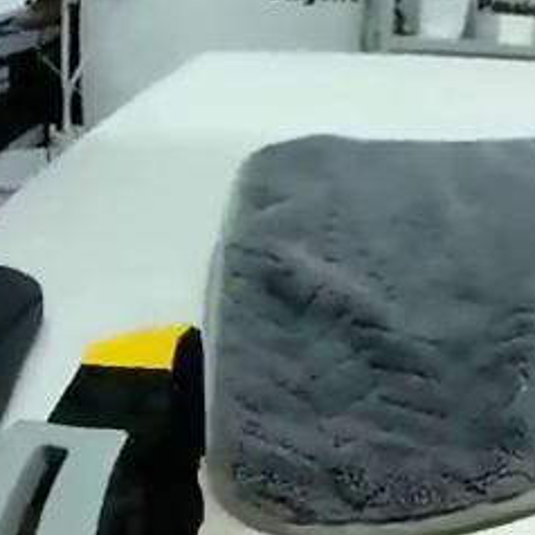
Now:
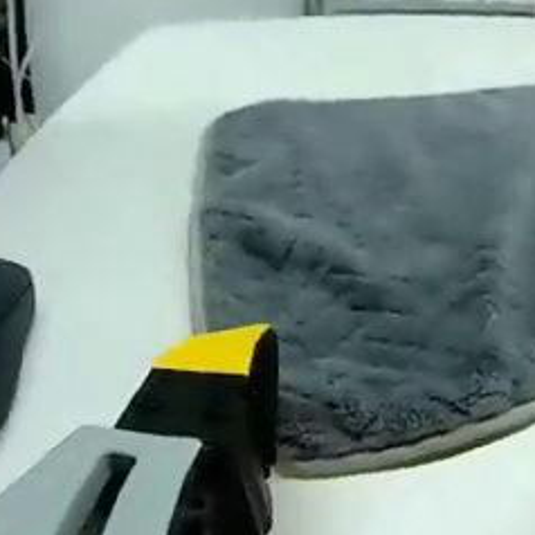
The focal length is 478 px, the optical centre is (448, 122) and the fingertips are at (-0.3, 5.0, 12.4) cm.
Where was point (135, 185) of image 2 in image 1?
[165, 212]
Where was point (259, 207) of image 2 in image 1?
[287, 247]
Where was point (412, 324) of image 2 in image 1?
[435, 389]
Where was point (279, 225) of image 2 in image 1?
[306, 268]
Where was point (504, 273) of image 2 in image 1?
out of view
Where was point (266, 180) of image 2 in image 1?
[299, 220]
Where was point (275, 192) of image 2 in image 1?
[307, 233]
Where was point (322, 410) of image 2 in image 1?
[323, 475]
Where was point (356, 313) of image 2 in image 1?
[375, 371]
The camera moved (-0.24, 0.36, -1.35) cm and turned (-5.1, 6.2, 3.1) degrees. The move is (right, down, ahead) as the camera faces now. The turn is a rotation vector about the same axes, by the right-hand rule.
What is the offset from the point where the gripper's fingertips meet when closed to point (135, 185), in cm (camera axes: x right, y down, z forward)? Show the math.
Match in image 1: (165, 212)
Lens distortion: too large to triangulate
Depth ≈ 24.8 cm
Right of the camera ≈ -19.4 cm
Down from the camera ≈ 3.9 cm
Offset = (right, down, depth) − fingertips = (-19.4, 3.9, 24.8) − (-0.3, 5.0, 12.4) = (-19.1, -1.1, 12.4) cm
Is that point where the fingertips would close? no
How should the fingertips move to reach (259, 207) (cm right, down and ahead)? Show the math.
Match in image 1: (287, 247)
Lens distortion: too large to triangulate
Depth ≈ 21.8 cm
Right of the camera ≈ -9.3 cm
Down from the camera ≈ 4.2 cm
Offset = (right, down, depth) − fingertips = (-9.3, 4.2, 21.8) − (-0.3, 5.0, 12.4) = (-9.0, -0.8, 9.4) cm
Is that point where the fingertips would close? no
